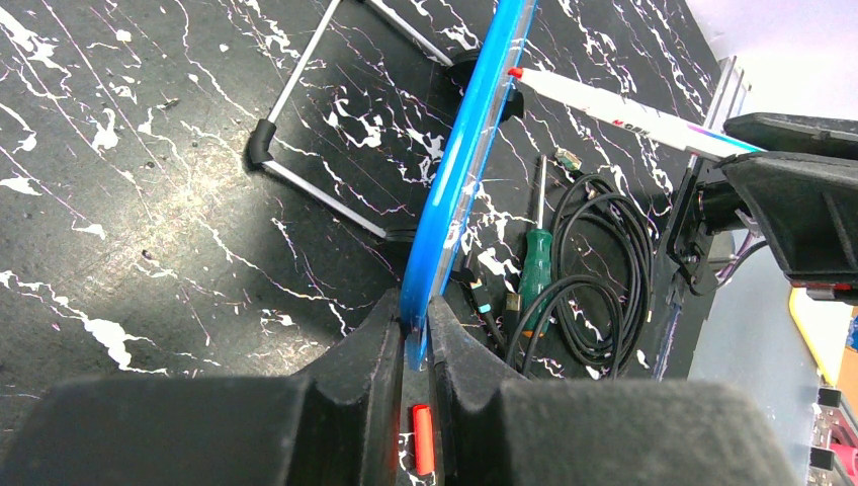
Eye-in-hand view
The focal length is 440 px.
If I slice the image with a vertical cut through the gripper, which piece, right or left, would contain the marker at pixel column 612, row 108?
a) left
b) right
b) right
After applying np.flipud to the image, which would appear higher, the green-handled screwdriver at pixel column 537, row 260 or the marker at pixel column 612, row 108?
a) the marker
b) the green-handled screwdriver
b) the green-handled screwdriver
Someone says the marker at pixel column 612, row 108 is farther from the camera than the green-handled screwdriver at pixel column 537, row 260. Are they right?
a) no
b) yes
a) no
